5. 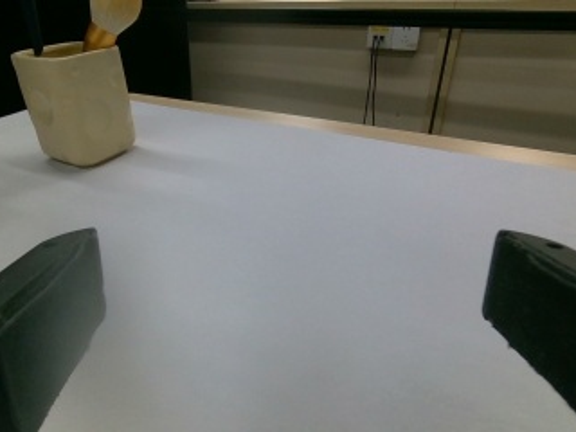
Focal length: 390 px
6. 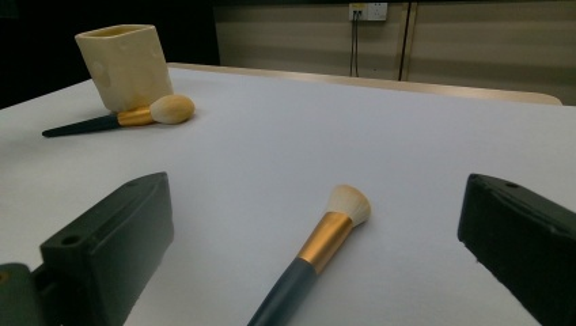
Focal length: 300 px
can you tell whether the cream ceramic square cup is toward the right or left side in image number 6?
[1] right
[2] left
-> 2
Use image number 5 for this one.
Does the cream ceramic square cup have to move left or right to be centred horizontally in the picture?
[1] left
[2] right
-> 2
